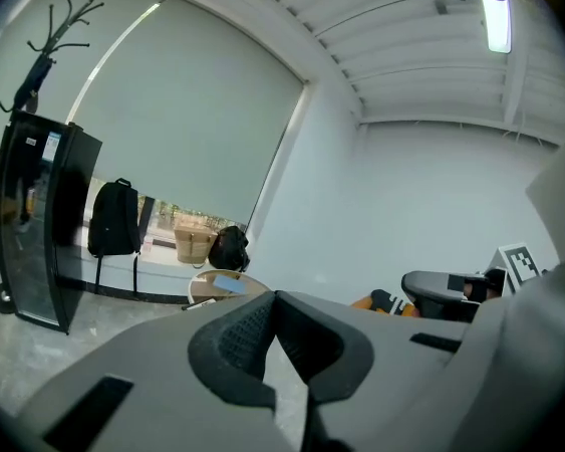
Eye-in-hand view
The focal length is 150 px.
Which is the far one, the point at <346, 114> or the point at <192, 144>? the point at <346, 114>
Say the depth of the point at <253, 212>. about 1.58 metres
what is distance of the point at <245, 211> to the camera about 1.52 metres
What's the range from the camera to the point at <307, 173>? about 1.61 metres
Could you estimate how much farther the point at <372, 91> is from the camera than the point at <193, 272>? about 0.40 metres
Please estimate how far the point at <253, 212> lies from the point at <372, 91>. about 2.35 metres
